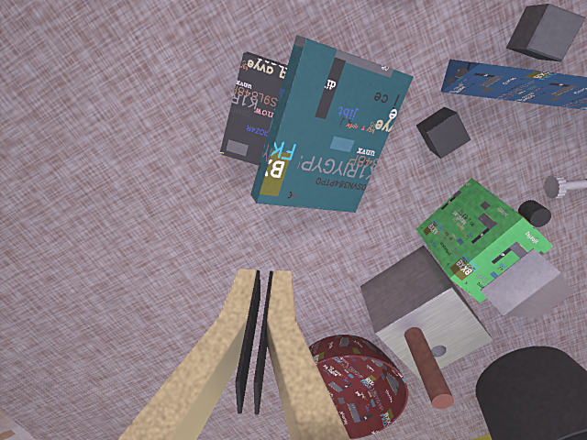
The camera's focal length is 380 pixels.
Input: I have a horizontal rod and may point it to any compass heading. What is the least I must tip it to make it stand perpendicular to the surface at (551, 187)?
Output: 0°
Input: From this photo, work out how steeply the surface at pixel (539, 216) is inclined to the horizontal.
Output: 0°
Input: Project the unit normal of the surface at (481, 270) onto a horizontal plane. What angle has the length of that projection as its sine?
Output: 0°
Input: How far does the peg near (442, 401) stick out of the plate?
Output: 6.1 cm
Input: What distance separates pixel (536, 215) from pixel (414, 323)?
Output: 13.4 cm
